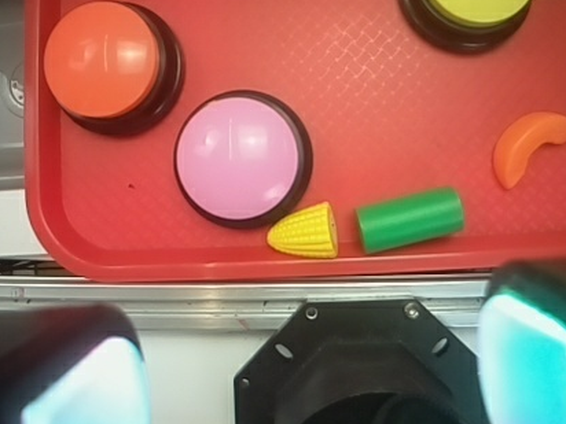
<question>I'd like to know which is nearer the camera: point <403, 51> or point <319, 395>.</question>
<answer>Point <319, 395></answer>
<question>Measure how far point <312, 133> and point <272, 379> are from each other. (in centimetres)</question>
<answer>15 cm</answer>
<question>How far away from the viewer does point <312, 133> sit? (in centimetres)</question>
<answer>29 cm</answer>
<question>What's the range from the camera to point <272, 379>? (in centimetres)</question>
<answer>27 cm</answer>
